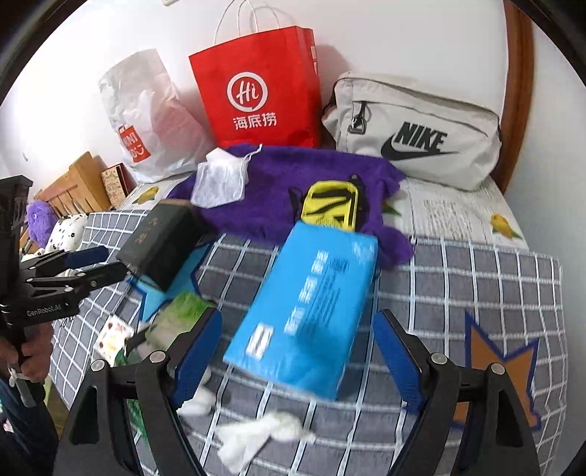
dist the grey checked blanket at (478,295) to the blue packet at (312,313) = 204 millimetres
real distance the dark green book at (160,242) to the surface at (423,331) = 319 millimetres
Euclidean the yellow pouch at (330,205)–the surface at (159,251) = 230 millimetres
